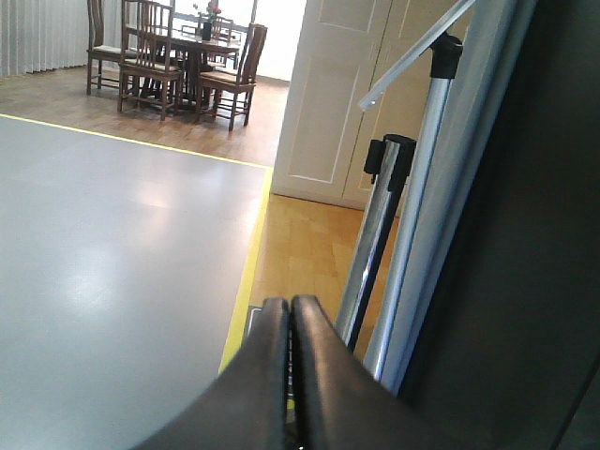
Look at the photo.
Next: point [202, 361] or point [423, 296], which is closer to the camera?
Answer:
Point [423, 296].
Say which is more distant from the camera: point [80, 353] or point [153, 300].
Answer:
Point [153, 300].
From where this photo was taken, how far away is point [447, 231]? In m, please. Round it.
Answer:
~0.9 m.
